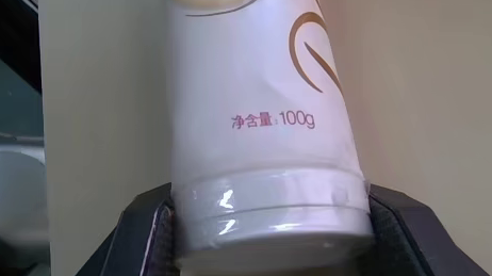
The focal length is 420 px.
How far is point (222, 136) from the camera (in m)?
0.082
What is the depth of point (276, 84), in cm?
8.4
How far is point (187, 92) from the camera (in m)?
0.091
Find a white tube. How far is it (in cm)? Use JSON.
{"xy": [271, 194], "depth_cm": 7.5}
